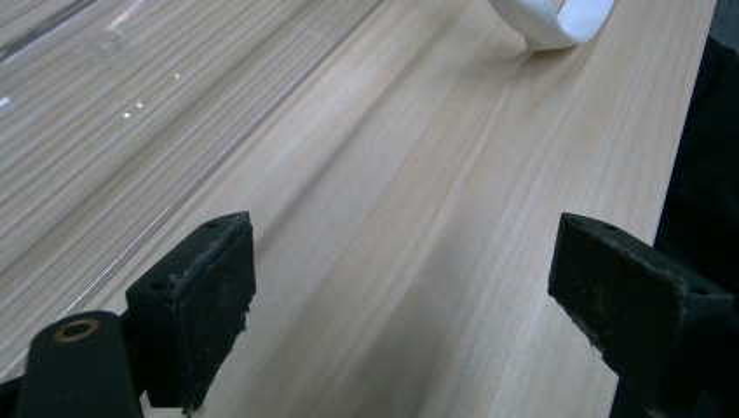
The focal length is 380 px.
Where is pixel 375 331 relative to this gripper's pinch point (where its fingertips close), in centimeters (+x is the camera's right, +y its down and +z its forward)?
(-0.8, 3.6, 2.0)

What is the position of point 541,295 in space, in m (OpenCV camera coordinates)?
(0.066, 0.033, 0.145)

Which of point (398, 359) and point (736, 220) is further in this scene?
point (736, 220)

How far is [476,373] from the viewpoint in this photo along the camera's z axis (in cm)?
13.1

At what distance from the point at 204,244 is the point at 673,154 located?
20.7cm

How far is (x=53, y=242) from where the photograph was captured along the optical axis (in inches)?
5.27

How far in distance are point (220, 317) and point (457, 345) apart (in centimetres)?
8.8

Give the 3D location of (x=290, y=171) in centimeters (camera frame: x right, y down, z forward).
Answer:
(-3.2, -1.5, 15.5)

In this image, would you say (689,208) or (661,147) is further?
(689,208)

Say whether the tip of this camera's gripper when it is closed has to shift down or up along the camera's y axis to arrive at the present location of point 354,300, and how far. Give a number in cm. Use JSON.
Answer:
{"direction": "down", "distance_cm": 2.6}

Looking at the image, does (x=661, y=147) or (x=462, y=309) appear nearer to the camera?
(x=462, y=309)

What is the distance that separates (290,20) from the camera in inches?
7.37

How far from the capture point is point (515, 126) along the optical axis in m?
0.175

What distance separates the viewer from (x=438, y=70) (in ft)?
0.605

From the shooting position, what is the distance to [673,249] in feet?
0.706

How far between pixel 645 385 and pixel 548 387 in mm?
69

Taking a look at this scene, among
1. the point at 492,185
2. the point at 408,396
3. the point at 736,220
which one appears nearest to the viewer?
the point at 408,396

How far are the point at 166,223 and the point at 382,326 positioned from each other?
0.291 ft

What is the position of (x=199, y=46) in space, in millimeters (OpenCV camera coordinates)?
(-79, -76, 175)

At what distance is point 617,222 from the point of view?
6.33 inches

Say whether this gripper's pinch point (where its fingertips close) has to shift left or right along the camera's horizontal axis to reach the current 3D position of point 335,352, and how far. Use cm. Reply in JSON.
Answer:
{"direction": "left", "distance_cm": 2.1}

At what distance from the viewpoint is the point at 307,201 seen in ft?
0.493

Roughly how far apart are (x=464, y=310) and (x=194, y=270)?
3.95 inches

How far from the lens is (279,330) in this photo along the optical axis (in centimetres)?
13.0

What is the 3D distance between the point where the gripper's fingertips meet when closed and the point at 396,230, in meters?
0.036

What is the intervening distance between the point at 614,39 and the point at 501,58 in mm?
71

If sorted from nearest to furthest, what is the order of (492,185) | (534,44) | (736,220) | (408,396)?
(408,396)
(492,185)
(534,44)
(736,220)
